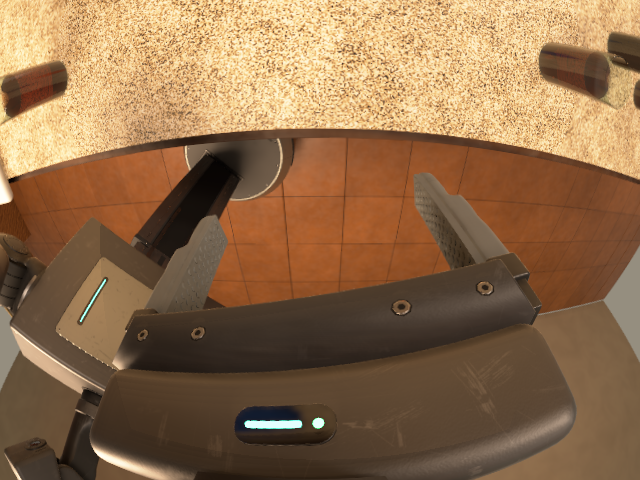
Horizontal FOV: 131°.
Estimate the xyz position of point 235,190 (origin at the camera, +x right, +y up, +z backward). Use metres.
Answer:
(-0.412, 0.241, -1.307)

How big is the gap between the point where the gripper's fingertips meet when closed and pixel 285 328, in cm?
9.8

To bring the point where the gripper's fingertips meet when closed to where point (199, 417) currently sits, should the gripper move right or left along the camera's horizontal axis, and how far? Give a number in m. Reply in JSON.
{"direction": "left", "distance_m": 0.021}

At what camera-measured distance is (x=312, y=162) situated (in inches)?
58.64

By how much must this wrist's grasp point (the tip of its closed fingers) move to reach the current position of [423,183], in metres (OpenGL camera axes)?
(0.054, 0.011, 0.023)

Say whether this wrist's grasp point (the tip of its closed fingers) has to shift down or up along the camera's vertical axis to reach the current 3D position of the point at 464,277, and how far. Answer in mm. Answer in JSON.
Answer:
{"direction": "down", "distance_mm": 26}

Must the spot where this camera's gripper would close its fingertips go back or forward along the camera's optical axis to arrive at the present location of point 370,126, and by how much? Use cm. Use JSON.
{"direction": "forward", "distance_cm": 30.9}

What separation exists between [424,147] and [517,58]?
1103 millimetres

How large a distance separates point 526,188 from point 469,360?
209.1 cm

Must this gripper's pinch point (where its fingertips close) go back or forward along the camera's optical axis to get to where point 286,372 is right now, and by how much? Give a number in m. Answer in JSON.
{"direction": "back", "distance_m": 0.099}

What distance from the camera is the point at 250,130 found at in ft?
1.52

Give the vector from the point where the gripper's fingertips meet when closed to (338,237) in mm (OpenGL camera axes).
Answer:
(123, -1, -1654)

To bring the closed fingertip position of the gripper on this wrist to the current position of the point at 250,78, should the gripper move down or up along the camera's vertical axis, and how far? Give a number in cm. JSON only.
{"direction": "up", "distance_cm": 25.4}

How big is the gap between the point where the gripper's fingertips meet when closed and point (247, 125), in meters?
0.38

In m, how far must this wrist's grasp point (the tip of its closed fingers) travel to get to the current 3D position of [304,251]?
1.73

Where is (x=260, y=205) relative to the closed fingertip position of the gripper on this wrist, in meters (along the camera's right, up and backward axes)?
(-0.356, 0.191, -1.503)

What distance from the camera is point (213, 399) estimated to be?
4.8 cm

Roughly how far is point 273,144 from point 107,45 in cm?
86.6

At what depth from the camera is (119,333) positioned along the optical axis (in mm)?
344

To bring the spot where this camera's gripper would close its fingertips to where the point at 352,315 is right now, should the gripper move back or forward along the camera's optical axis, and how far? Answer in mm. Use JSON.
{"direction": "back", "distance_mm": 91}
